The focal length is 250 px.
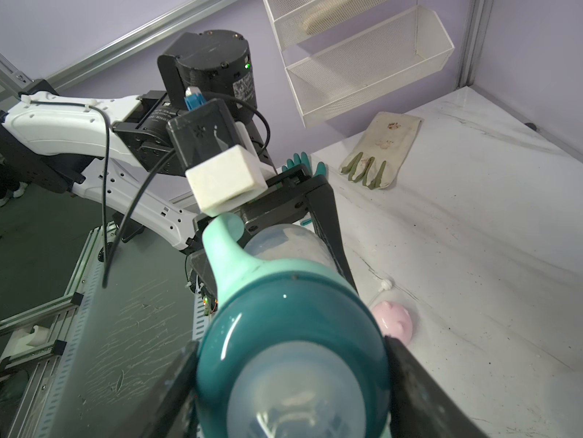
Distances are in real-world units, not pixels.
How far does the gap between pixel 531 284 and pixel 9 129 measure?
0.76m

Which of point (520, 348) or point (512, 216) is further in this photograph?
point (512, 216)

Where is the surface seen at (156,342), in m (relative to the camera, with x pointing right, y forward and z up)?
(-0.301, 0.549, -0.255)

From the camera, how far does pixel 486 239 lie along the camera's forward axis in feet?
1.47

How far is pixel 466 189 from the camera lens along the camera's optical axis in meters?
0.51

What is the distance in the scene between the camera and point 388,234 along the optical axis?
1.685 feet

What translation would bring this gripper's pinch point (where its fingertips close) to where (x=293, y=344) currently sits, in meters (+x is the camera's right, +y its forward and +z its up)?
(0.000, -0.024, 0.015)

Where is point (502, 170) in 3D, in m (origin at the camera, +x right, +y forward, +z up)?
(0.437, 0.508, 0.093)

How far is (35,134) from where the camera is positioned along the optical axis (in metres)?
0.30

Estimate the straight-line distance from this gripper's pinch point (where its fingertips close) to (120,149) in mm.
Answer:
278

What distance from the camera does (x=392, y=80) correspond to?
51.2cm

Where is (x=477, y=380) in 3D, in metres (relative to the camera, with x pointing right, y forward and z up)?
(0.263, 0.353, -0.213)

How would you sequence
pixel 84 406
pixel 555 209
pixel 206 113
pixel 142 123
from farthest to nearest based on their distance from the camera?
pixel 84 406 > pixel 555 209 > pixel 142 123 > pixel 206 113

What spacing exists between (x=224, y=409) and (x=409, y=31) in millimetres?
730

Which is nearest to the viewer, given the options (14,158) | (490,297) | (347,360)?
(347,360)

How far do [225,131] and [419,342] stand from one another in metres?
0.43

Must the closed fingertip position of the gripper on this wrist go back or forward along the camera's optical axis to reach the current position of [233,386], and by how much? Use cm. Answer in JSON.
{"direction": "back", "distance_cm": 2.4}

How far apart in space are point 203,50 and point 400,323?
15.80 inches

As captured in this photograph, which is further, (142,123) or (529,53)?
(529,53)

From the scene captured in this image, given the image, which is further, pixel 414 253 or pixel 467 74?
pixel 467 74

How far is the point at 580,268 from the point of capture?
1.258 feet

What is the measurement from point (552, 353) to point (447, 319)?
0.12m

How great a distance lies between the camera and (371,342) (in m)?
0.08

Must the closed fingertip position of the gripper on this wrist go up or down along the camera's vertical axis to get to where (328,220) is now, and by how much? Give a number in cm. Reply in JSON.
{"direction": "up", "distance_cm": 4.8}

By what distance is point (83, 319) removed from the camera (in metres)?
0.66

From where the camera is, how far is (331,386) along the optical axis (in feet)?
0.23
